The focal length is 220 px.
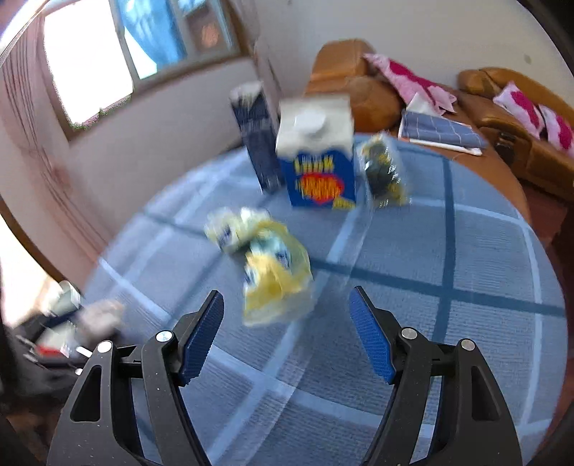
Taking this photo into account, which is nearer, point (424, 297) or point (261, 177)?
point (424, 297)

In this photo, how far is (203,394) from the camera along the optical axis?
125mm

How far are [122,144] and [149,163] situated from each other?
0.242m

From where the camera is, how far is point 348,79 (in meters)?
0.811

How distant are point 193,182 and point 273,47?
2323 mm

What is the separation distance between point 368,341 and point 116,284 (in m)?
0.287

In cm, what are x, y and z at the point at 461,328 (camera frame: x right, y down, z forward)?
(12.9, 6.8, 11.1)

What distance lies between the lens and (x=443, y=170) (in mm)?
220

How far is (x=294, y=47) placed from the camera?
1667 millimetres

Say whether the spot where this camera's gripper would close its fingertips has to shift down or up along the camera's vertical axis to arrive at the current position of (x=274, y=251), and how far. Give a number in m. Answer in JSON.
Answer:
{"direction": "up", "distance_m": 0.025}

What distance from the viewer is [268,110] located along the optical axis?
20.8 cm

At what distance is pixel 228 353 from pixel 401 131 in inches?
37.29

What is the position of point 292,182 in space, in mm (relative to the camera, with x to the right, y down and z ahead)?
(8, -54, 225)

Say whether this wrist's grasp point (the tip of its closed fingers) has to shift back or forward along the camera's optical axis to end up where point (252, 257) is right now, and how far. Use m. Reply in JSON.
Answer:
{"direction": "forward", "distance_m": 0.030}

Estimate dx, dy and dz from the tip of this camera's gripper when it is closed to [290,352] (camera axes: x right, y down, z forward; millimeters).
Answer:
(3, 46, 11)

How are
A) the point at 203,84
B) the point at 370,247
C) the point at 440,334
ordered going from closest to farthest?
the point at 440,334
the point at 370,247
the point at 203,84

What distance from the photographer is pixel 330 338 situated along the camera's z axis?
14.1 cm

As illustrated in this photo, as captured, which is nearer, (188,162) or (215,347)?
(215,347)

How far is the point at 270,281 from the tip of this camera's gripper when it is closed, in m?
0.013

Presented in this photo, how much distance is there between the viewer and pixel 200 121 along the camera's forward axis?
57.66 inches

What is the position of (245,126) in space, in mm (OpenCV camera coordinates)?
(-43, -120, 220)

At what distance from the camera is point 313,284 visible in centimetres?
17.6

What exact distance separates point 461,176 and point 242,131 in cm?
27.5

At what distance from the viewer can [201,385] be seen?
0.131m

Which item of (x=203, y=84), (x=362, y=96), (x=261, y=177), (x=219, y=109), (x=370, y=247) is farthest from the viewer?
(x=219, y=109)

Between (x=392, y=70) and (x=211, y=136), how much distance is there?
4.606ft
